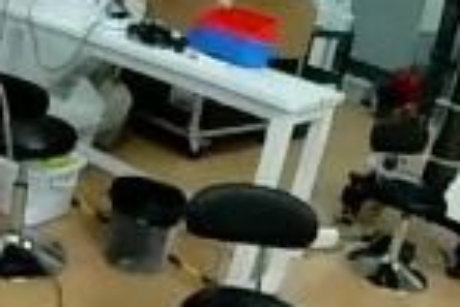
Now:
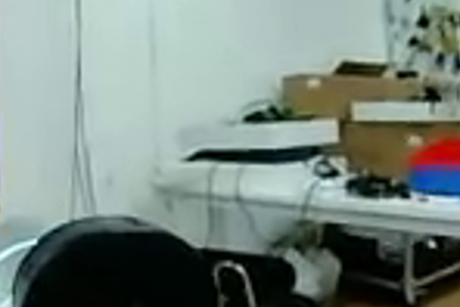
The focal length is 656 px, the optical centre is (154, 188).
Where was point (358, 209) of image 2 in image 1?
[131, 53]
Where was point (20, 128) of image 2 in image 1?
out of view
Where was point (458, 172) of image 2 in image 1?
[235, 39]
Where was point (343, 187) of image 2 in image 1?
[125, 29]
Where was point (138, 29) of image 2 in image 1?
out of view
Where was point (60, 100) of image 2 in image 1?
out of view
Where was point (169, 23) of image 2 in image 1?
out of view
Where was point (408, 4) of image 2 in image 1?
out of view
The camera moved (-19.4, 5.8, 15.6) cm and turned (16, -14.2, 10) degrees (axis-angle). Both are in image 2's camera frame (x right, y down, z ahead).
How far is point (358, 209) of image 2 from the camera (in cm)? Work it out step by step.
Same point in image 1: (131, 53)
Lens distortion: too large to triangulate
Depth ≈ 183.9 cm
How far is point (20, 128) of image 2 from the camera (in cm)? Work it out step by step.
Same point in image 1: out of view, so can't triangulate
Depth ≈ 231.6 cm
